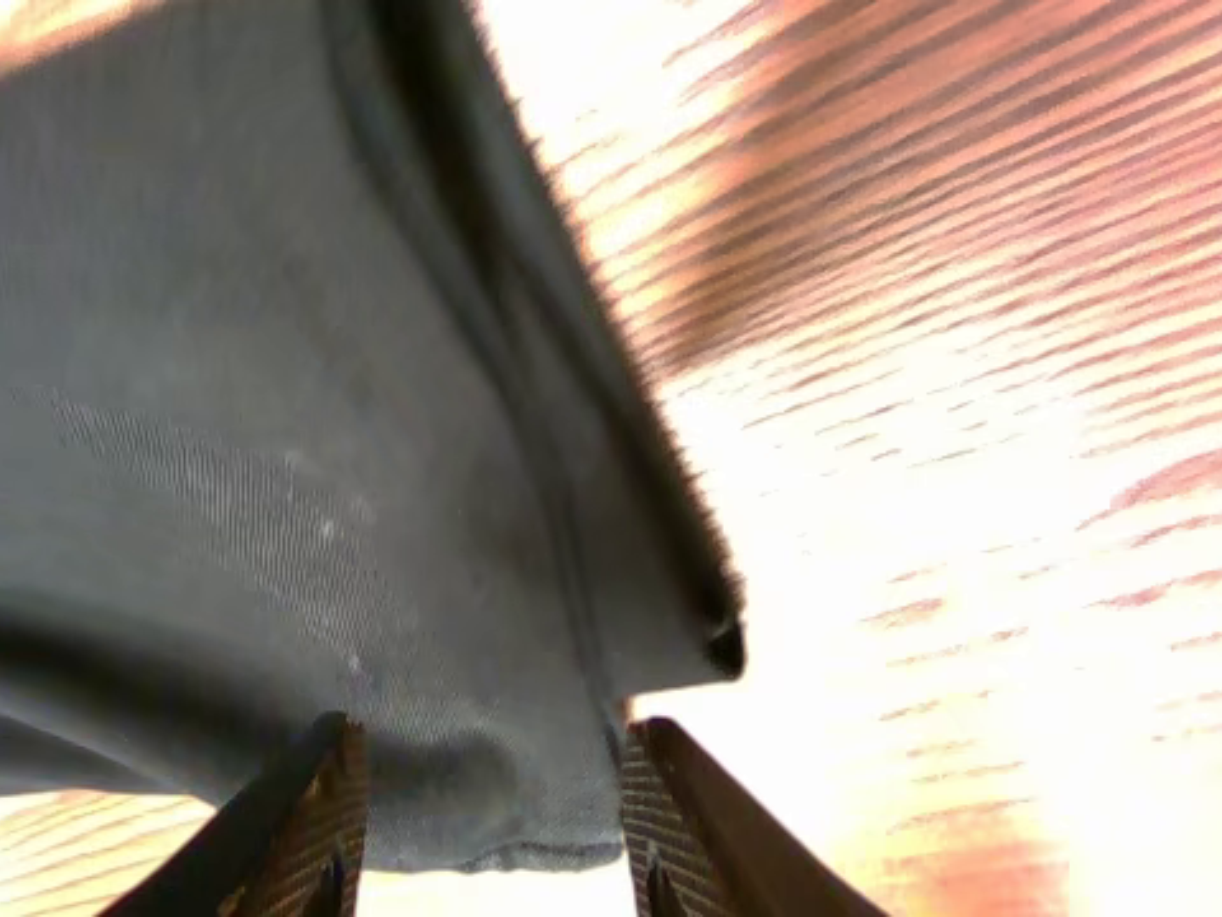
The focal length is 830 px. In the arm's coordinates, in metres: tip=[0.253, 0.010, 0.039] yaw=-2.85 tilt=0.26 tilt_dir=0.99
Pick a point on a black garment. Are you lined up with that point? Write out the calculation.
Black garment: pixel (179, 467)
Going straight down, the gripper lands at: (551, 511)
Error right in the image ≈ -0.066 m
Error up in the image ≈ 0.000 m
Image right, in the arm's axes = (cos(yaw), sin(yaw)) = (cos(-2.85), sin(-2.85)) = (-0.958, -0.287)
Image up, in the arm's axes = (-sin(yaw), cos(yaw)) = (0.287, -0.958)
Move = error right × image right + error up × image up = -0.066 × (-0.958, -0.287) + 0.000 × (0.287, -0.958) = (0.063, 0.019) m
Goal = tip + move = (0.253, 0.010) + (0.063, 0.019) = (0.316, 0.029) m
Distance to move = √(0.063² + 0.019²) = 0.066 m
Lined up (within 0.02 m)? 0.066 ≥ 0.02, so no
